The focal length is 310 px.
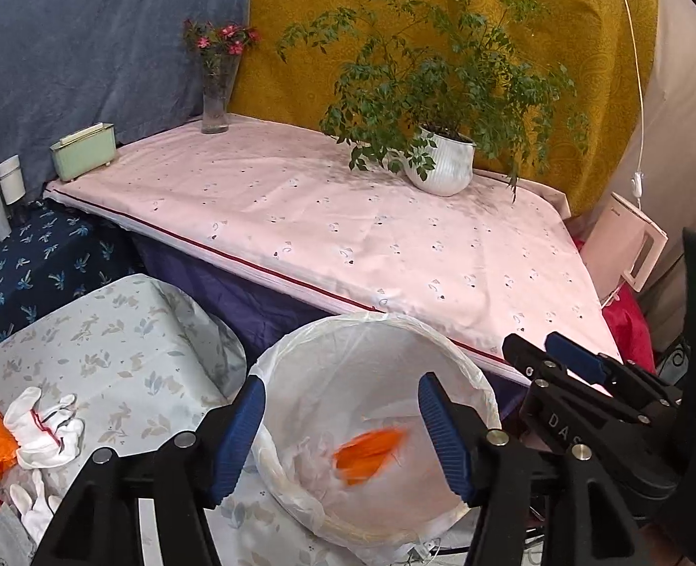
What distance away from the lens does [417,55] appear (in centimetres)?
53.5

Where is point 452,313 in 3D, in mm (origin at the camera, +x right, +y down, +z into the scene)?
(127, 36, 355)

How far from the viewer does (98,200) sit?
1.516ft

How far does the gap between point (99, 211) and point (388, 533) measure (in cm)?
70.0

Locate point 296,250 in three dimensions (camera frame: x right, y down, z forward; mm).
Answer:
(-66, -43, 389)

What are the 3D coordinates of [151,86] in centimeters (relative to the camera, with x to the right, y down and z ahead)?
(-65.6, -67.8, 71.7)

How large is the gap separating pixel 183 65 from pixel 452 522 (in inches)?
51.57

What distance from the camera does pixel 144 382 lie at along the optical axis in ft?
0.838

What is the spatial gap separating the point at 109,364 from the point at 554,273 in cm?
71.6

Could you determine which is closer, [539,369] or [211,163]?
[539,369]

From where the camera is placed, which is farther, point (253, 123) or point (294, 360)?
point (253, 123)

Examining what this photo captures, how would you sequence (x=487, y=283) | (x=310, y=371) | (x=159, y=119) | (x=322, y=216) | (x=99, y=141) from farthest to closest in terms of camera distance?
(x=159, y=119), (x=99, y=141), (x=322, y=216), (x=487, y=283), (x=310, y=371)

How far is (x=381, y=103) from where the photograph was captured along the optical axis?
0.508 m

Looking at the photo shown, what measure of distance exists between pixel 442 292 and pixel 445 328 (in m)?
0.059

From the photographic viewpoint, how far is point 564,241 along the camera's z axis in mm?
609

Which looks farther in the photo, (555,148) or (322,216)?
(555,148)

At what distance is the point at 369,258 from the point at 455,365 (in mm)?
182

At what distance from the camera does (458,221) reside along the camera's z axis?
56.6 centimetres

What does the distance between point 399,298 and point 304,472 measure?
11.11 inches

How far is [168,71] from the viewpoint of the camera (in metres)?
0.733

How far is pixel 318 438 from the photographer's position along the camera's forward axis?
425 mm

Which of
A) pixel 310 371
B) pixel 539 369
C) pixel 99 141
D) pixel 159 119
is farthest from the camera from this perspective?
pixel 159 119

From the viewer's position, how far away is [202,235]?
1.320ft
